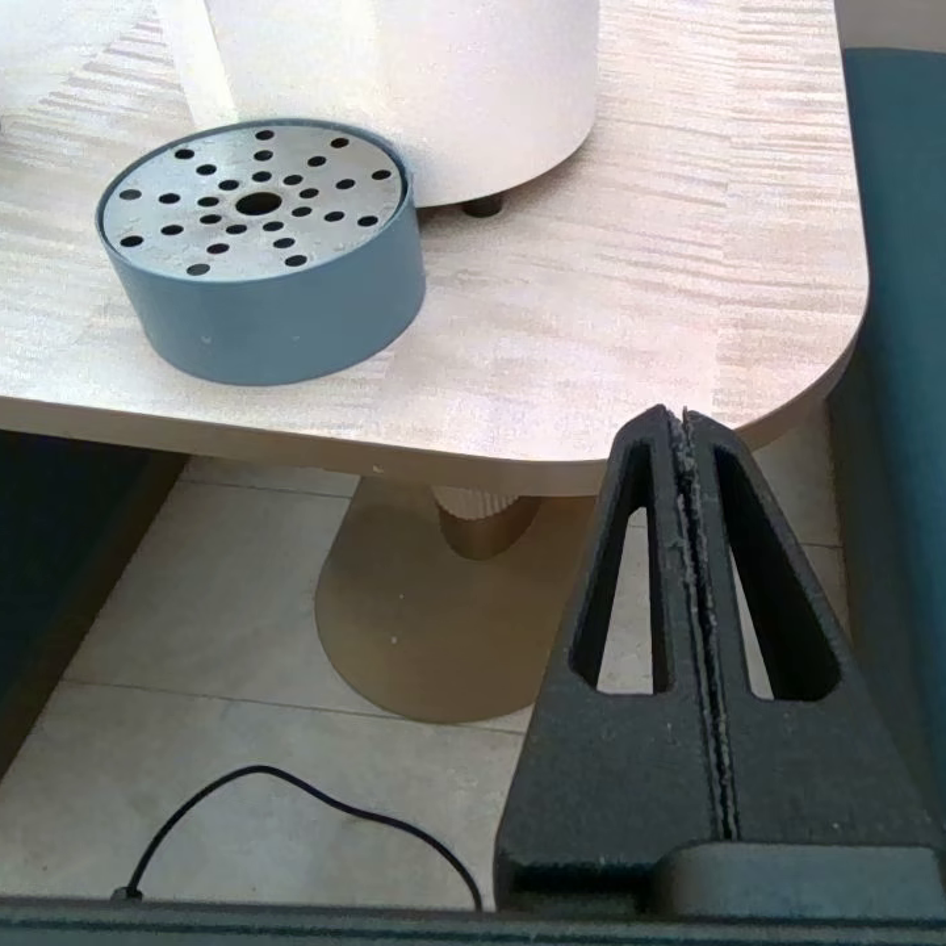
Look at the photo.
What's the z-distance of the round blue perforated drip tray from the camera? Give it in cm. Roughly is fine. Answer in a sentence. I'd say 33 centimeters.
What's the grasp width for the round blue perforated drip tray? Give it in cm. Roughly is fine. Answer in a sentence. It measures about 11 centimeters.
